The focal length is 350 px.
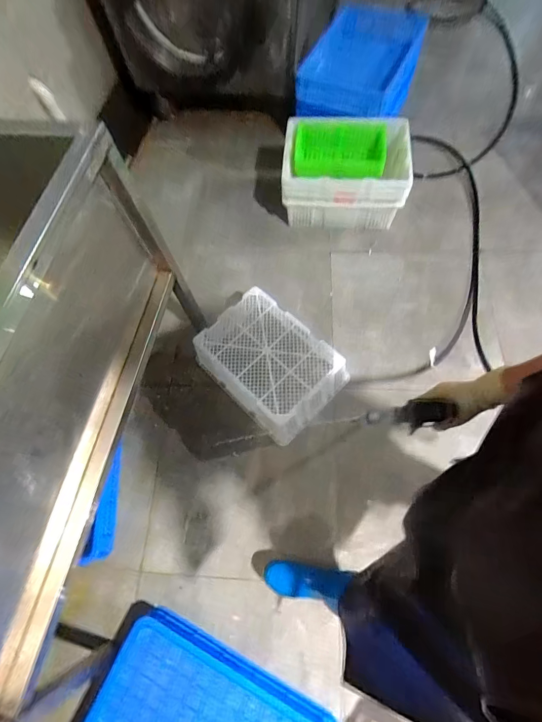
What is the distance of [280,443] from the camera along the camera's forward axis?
1167 mm

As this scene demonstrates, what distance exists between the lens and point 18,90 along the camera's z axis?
1432 millimetres

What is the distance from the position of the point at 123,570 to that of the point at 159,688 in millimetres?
310

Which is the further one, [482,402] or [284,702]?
[284,702]

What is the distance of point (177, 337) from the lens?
144.2 centimetres

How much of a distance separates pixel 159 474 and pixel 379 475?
0.72 meters

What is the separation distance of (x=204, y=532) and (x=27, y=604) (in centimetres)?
49.6

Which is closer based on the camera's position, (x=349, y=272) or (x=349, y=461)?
(x=349, y=461)

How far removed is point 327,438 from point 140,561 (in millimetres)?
688

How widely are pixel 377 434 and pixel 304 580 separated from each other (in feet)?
1.56

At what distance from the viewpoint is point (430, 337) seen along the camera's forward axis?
1343mm

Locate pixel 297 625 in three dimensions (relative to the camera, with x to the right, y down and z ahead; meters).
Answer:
(0.073, 0.738, 0.980)

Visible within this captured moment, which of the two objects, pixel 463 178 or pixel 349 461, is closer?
pixel 349 461

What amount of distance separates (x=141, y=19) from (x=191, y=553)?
2.17m

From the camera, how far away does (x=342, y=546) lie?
103.9 centimetres

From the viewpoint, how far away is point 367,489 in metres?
1.10

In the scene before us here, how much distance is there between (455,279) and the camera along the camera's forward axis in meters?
1.40

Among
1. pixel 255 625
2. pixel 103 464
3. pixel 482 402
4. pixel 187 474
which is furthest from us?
pixel 187 474

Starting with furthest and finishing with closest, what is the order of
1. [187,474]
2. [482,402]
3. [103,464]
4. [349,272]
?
1. [349,272]
2. [187,474]
3. [103,464]
4. [482,402]

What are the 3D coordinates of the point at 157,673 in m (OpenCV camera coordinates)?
(-0.283, 0.781, 0.877)

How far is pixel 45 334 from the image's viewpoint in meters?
0.69

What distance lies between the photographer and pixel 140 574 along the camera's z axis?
104.7 centimetres

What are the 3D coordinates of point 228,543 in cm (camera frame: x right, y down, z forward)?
(-12.9, 54.9, 105.8)
